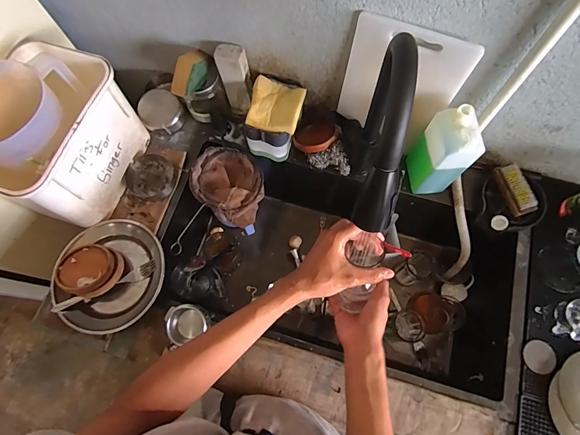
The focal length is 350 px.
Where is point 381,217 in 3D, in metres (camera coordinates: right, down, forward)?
(0.120, 0.000, 0.453)

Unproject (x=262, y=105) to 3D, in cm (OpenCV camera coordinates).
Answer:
(-5.3, -21.8, 67.8)

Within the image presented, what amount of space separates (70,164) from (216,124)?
1.009 ft

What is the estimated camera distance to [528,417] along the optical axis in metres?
0.614

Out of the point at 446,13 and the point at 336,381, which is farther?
the point at 336,381

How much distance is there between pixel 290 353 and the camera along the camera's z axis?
2.099 ft

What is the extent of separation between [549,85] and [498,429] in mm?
587

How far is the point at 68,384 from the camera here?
1.508 meters

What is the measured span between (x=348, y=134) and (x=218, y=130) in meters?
0.291

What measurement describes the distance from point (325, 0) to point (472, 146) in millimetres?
326

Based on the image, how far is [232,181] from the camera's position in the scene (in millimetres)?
772

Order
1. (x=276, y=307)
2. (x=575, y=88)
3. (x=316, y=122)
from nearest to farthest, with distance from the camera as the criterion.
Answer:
1. (x=276, y=307)
2. (x=575, y=88)
3. (x=316, y=122)

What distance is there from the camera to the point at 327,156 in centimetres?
74.5

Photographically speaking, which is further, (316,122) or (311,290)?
(316,122)

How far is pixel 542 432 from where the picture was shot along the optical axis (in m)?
0.608

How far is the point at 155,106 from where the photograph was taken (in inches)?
31.31

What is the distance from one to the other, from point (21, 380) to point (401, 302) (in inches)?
66.62

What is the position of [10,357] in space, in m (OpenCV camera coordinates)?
(-1.250, 0.628, 1.578)

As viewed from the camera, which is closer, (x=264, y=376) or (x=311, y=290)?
(x=311, y=290)

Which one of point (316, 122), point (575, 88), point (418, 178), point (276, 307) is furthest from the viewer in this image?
point (316, 122)

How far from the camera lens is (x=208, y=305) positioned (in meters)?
0.882

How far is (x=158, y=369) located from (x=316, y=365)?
291 mm

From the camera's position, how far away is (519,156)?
0.732 m
